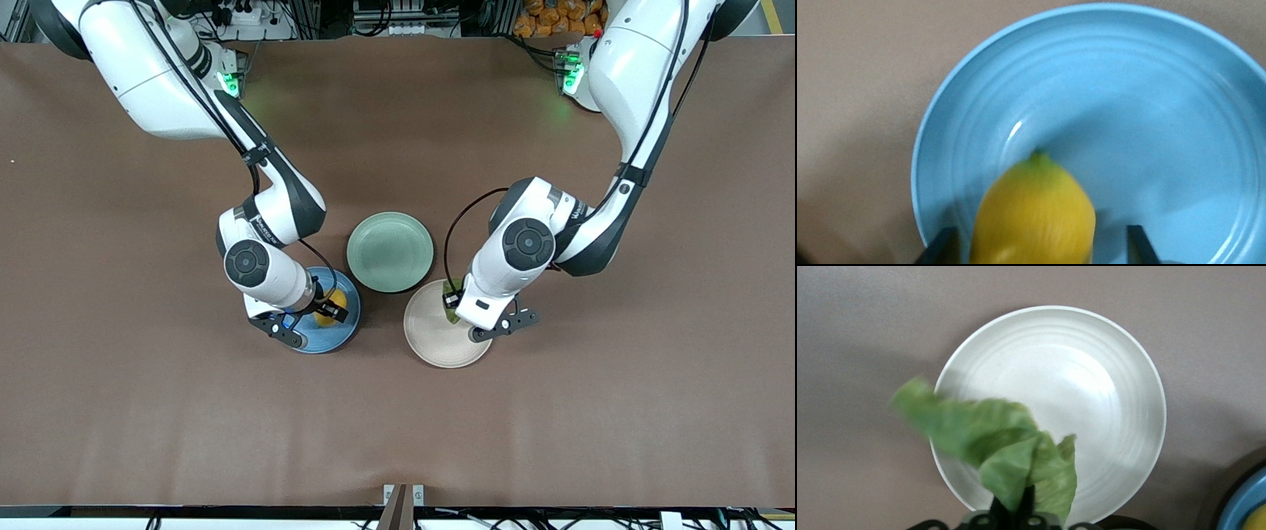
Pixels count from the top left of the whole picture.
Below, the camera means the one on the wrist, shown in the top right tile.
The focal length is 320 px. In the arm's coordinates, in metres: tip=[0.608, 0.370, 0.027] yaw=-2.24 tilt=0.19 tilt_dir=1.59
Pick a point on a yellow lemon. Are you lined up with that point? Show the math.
Yellow lemon: at (1033, 236)
Spot straight below the gripper: (1044, 233)
Gap right in the image ≈ 0.001 m
Gap up in the image ≈ 0.016 m
Image right, in the arm's axes = (cos(yaw), sin(yaw)) = (cos(-2.24), sin(-2.24)) = (-0.620, -0.784)
Image up, in the arm's axes = (-sin(yaw), cos(yaw)) = (0.784, -0.620)
Move = gap right × image right + gap up × image up = 0.001 × (-0.620, -0.784) + 0.016 × (0.784, -0.620) = (0.012, -0.011) m
Target = tip + move = (0.608, 0.370) + (0.012, -0.011) = (0.620, 0.359) m
Distance to move = √(0.012² + (-0.011)²) = 0.016 m
Lined up (within 0.02 m)? 0.016 < 0.02, so yes
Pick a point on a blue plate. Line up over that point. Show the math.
Blue plate: at (1171, 141)
Spot straight below the gripper: (1044, 233)
Gap right in the image ≈ 0.064 m
Gap up in the image ≈ 0.043 m
Image right, in the arm's axes = (cos(yaw), sin(yaw)) = (cos(-2.24), sin(-2.24)) = (-0.620, -0.784)
Image up, in the arm's axes = (-sin(yaw), cos(yaw)) = (0.784, -0.620)
Move = gap right × image right + gap up × image up = 0.064 × (-0.620, -0.784) + 0.043 × (0.784, -0.620) = (-0.006, -0.077) m
Target = tip + move = (0.608, 0.370) + (-0.006, -0.077) = (0.602, 0.293) m
Distance to move = √((-0.006)² + (-0.077)²) = 0.077 m
Lined up before the move (within 0.02 m)? 0.077 ≥ 0.02, so no
